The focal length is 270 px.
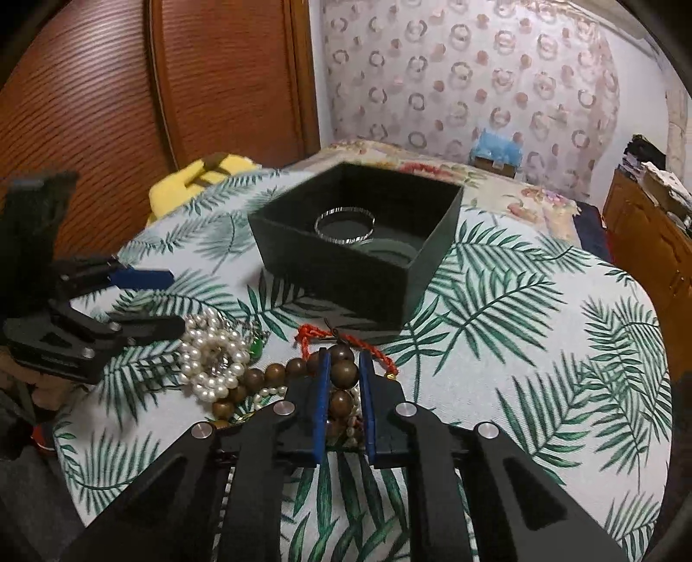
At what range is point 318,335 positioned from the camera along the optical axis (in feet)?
0.553

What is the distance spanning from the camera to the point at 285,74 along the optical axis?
94.0cm

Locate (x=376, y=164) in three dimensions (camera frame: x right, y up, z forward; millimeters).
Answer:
(151, 605, 1157)

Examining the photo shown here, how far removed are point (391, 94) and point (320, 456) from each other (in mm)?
2226

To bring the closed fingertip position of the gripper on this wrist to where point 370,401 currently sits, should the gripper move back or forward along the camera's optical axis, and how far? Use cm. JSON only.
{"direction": "back", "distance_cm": 4.4}

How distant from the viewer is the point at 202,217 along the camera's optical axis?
31.9 centimetres

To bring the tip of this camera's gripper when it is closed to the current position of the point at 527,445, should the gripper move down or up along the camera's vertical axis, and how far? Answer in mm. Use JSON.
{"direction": "down", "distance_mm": 51}

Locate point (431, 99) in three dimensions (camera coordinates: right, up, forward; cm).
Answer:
(63.6, 141.4, 151.1)

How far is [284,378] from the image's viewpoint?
134 millimetres

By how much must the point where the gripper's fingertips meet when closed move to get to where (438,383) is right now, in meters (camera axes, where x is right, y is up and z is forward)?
(0.054, -0.018, 0.014)

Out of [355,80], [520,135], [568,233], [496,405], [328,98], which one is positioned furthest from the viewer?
[328,98]

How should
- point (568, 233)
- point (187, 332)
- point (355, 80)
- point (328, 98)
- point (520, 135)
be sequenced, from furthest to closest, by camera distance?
1. point (328, 98)
2. point (355, 80)
3. point (520, 135)
4. point (568, 233)
5. point (187, 332)

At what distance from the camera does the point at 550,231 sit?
748mm

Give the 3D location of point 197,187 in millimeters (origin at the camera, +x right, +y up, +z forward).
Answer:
(-399, 282, 606)

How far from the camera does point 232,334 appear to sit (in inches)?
6.04

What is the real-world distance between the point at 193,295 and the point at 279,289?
0.274 feet

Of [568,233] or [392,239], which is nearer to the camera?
[392,239]

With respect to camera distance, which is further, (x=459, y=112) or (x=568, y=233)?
(x=459, y=112)

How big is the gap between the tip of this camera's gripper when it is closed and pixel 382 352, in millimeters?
40

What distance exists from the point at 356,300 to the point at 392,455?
0.380 feet

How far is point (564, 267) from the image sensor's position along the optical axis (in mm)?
200

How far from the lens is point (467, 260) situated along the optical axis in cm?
21.7

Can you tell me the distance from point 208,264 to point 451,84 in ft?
6.677

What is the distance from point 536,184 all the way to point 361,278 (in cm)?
208.6

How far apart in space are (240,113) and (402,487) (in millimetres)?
1215

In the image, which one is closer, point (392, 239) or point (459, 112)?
point (392, 239)

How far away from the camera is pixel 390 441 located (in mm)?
69
